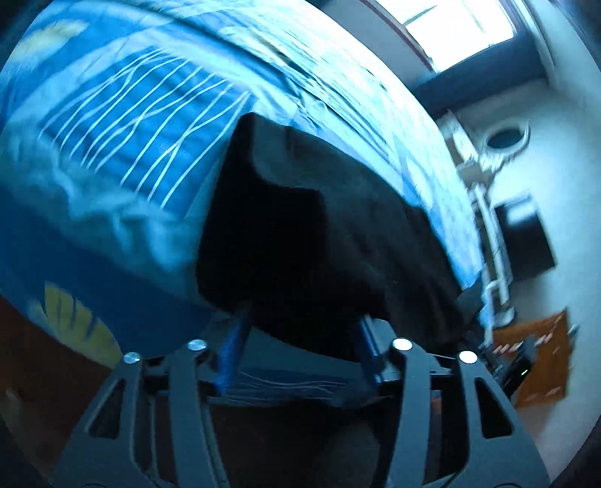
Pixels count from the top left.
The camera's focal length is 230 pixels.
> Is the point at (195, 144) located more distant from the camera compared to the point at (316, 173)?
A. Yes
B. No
B.
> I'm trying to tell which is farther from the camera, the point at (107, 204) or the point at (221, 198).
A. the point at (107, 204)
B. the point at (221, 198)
B.
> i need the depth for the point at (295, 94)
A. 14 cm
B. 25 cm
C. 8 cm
B.
